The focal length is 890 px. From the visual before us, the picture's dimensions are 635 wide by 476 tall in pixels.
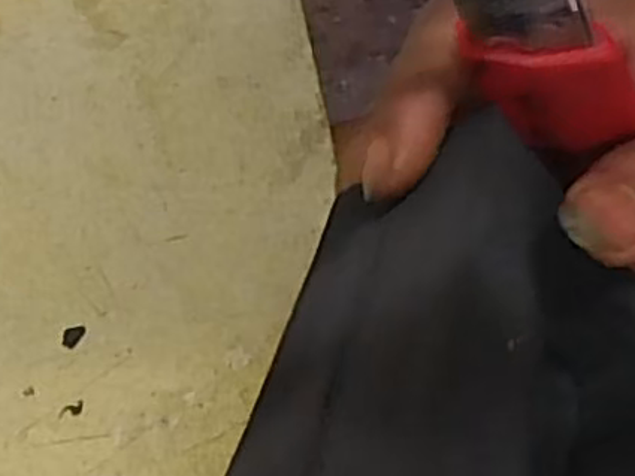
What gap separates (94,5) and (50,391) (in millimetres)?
136

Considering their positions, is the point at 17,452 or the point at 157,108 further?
the point at 157,108

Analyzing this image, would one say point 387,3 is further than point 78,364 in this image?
Yes

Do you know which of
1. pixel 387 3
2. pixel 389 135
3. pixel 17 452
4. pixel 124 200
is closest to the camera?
pixel 389 135

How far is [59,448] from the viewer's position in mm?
256

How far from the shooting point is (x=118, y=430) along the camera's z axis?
0.848 feet

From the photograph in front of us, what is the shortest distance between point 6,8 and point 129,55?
0.05 m

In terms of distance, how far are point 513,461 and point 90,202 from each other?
193mm

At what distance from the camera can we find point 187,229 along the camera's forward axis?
0.28 meters

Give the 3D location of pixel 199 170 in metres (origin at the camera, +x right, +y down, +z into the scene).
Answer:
(-0.039, -0.022, 0.289)

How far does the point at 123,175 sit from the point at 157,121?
0.02 meters

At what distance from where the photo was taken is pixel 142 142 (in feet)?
0.95

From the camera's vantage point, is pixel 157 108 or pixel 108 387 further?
pixel 157 108

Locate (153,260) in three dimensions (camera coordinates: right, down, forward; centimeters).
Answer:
(-5.2, 0.7, 27.8)

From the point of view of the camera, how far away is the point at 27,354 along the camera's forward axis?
0.26 meters

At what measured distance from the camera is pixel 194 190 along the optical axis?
0.940 feet

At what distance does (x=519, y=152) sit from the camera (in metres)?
0.17

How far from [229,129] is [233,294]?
0.189 ft

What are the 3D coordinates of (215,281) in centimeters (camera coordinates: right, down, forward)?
(-3.2, 1.4, 27.7)

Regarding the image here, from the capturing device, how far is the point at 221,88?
0.984 feet

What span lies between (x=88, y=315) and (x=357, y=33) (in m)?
0.90

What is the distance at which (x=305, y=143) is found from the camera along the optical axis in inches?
11.64

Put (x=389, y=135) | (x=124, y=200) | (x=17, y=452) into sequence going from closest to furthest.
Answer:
(x=389, y=135)
(x=17, y=452)
(x=124, y=200)
